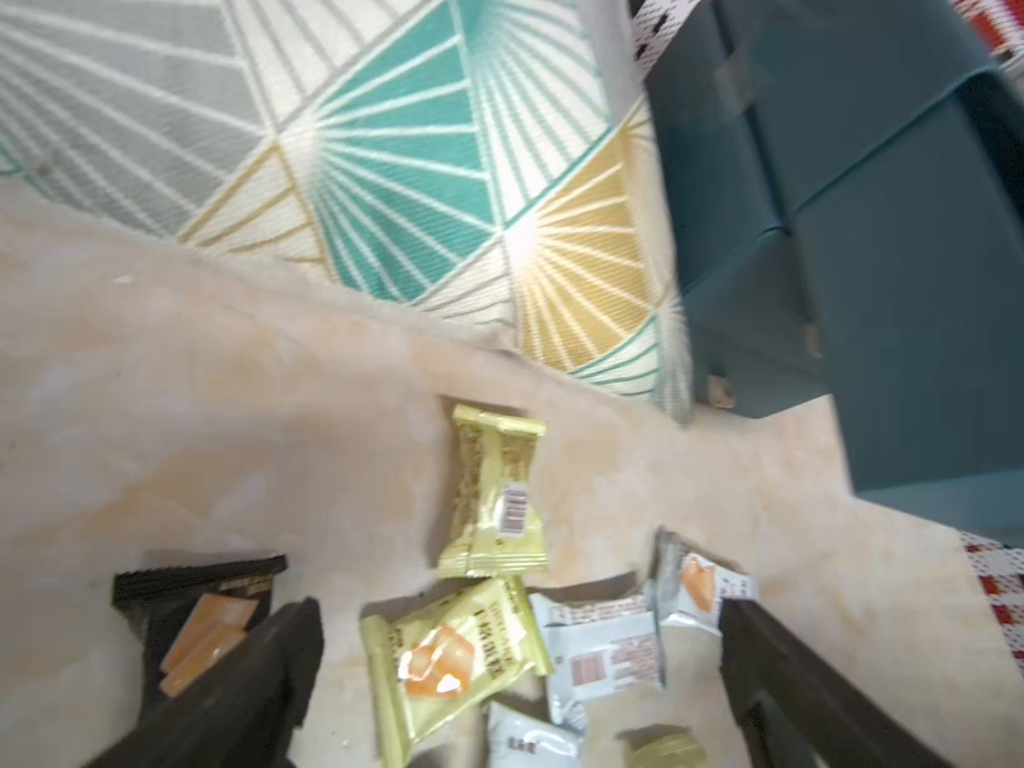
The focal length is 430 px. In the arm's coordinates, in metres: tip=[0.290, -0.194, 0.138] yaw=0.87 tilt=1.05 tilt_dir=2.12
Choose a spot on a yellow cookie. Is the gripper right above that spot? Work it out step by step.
Yellow cookie: pixel (453, 657)
Where the gripper would land: (386, 628)
Offset right in the picture ≈ 0.030 m
Offset up in the picture ≈ -0.010 m
Picture right, in the arm's axes = (cos(yaw), sin(yaw)) = (cos(0.87), sin(0.87)) = (0.645, 0.764)
Picture up, in the arm's axes = (-sin(yaw), cos(yaw)) = (-0.764, 0.645)
Move = offset right · picture right + offset up · picture up = 0.030 · (0.645, 0.764) + (-0.010) · (-0.764, 0.645) = (0.027, 0.016) m
Target = tip + move = (0.290, -0.194) + (0.027, 0.016) = (0.317, -0.178) m
Distance to move = √(0.027² + 0.016²) = 0.031 m
Lined up (within 0.02 m)? 0.031 ≥ 0.02, so no
